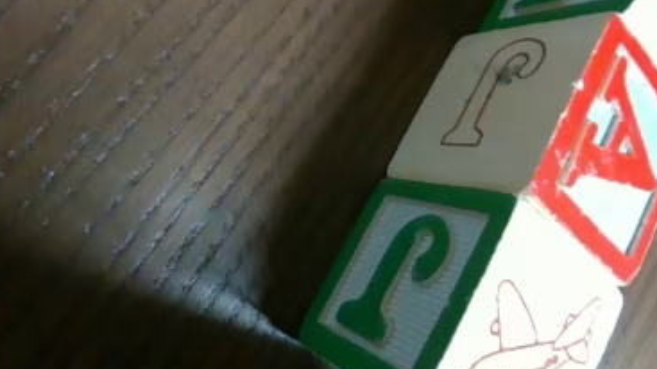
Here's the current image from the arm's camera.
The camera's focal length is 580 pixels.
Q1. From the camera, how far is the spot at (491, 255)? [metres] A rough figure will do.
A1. 0.07 metres.

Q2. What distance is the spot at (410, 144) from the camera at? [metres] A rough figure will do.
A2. It's roughly 0.09 metres from the lens.

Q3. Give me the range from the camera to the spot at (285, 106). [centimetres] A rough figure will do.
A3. Roughly 9 centimetres from the viewpoint.

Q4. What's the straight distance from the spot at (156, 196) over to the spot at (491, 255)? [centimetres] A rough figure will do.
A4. 4 centimetres or so.

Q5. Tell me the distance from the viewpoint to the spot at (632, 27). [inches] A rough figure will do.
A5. Its depth is about 3 inches.

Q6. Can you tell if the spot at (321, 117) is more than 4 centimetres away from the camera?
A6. Yes.

